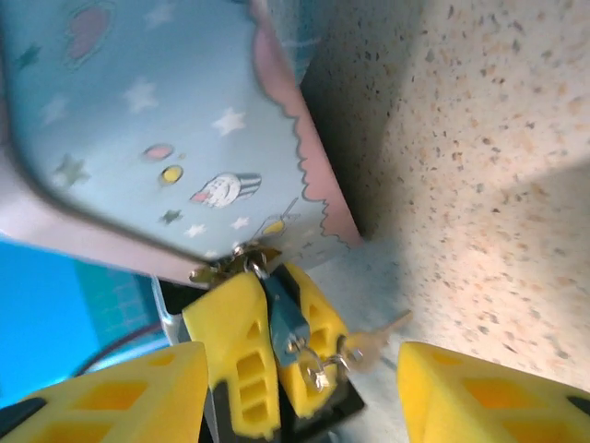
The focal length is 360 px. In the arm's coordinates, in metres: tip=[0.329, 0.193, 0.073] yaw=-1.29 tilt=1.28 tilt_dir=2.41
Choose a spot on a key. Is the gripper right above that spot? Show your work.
Key: pixel (361, 353)
Spot straight below the gripper: (516, 276)
Offset right in the image ≈ -0.001 m
Offset up in the image ≈ -0.029 m
Image right, in the arm's axes = (cos(yaw), sin(yaw)) = (cos(-1.29), sin(-1.29)) = (0.277, -0.961)
Image up, in the arm's axes = (-sin(yaw), cos(yaw)) = (0.961, 0.277)
Move = offset right × image right + offset up × image up = -0.001 × (0.277, -0.961) + (-0.029) × (0.961, 0.277) = (-0.028, -0.007) m
New position = tip + move = (0.329, 0.193) + (-0.028, -0.007) = (0.301, 0.186) m
Length of the move = √((-0.028)² + (-0.007)²) = 0.029 m
Lined up (within 0.02 m)? 0.029 ≥ 0.02, so no
